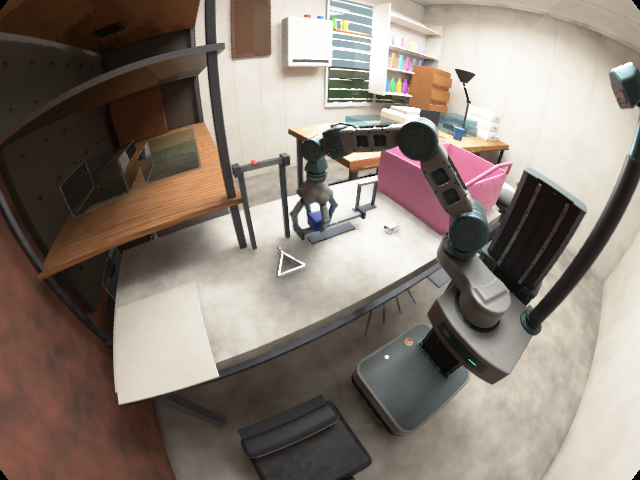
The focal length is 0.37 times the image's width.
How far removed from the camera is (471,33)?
2.094 m

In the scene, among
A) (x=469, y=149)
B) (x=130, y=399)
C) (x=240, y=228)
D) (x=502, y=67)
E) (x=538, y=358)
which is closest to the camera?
(x=130, y=399)

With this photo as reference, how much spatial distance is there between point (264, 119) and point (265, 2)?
156.8 centimetres

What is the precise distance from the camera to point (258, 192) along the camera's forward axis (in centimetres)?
276.7

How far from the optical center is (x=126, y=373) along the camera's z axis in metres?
0.417

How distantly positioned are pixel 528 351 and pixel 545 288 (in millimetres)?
897

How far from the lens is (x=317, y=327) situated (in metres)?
0.631

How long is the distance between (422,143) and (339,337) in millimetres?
1253

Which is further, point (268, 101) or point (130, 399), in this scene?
point (268, 101)

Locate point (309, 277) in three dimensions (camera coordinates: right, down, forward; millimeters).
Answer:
(-32, 116, 726)

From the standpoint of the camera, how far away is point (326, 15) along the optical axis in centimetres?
210.3

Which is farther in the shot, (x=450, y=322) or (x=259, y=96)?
(x=259, y=96)

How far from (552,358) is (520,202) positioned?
5.746ft

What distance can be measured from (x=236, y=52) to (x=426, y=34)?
3.124 metres

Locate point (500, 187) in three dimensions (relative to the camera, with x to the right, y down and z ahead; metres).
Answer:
(0.997, -0.290, 1.024)

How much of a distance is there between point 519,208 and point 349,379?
1.185 m

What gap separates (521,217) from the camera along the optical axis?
0.497 meters

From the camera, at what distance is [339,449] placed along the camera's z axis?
72.9cm

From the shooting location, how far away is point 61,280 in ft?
1.885

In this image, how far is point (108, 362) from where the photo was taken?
2.359ft

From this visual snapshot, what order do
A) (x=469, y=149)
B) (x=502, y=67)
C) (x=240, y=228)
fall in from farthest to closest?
1. (x=502, y=67)
2. (x=469, y=149)
3. (x=240, y=228)

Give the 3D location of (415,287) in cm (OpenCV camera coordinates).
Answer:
(73.5, 36.5, 170.1)
